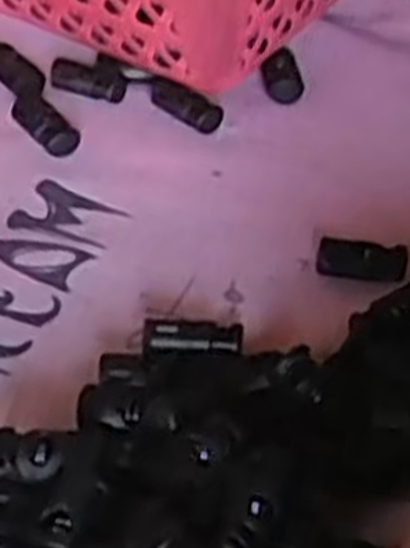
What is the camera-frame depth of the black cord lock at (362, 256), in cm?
33.9
